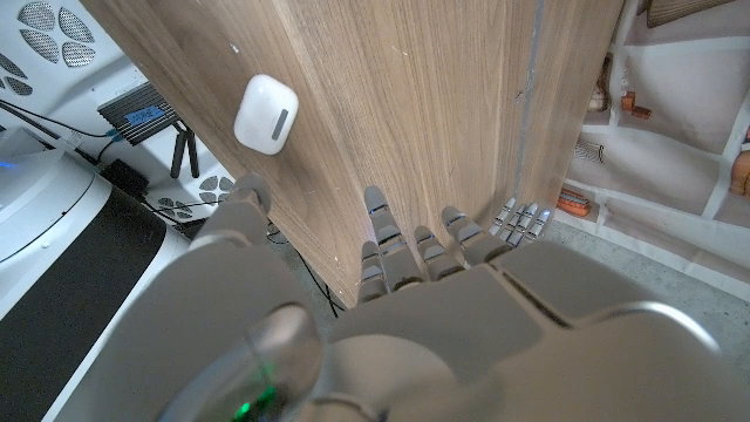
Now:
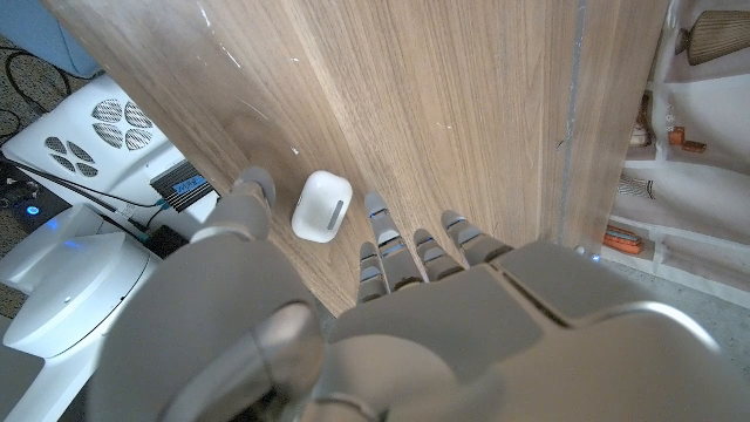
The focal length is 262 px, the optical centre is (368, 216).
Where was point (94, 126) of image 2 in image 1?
[22, 32]
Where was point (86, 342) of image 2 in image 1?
[25, 253]
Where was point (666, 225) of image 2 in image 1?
[610, 189]
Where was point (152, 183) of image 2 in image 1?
[101, 109]
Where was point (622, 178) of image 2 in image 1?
[579, 143]
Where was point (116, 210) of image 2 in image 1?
[60, 137]
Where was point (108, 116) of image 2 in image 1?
[38, 22]
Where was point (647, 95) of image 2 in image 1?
[608, 58]
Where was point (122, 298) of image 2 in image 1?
[63, 213]
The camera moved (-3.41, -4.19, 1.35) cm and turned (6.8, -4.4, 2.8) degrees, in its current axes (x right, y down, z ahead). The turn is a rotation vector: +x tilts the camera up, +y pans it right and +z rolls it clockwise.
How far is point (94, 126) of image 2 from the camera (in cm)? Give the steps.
Same point in image 1: (22, 32)
Lens distortion: small, but non-square pixels can throw off triangulation
Depth ~ 51.5 cm
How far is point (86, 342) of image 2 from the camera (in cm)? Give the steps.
Same point in image 1: (25, 253)
Lens distortion: small, but non-square pixels can throw off triangulation
Depth ~ 31.1 cm
